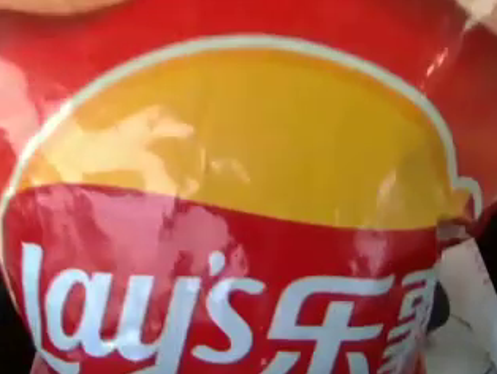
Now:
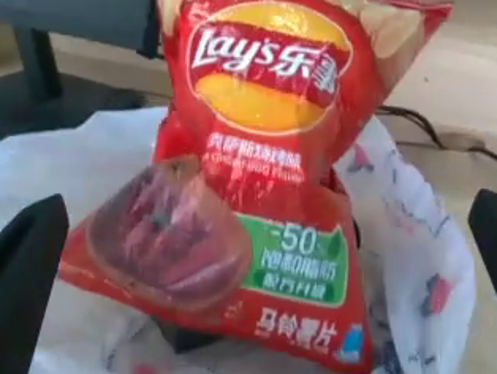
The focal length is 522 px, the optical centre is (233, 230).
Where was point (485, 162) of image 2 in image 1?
out of view
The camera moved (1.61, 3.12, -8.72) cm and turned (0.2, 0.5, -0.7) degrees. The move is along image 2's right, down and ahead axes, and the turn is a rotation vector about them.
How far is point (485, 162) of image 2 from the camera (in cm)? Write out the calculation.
In image 1: out of view, so can't triangulate
Estimated depth ≈ 48.9 cm
